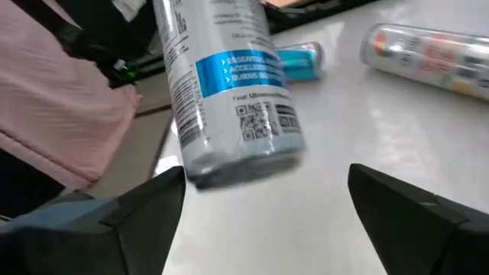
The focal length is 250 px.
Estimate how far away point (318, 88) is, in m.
0.37
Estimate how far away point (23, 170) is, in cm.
140.1
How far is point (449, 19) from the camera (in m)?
0.35
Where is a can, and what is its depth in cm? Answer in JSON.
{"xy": [438, 57], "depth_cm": 25.6}
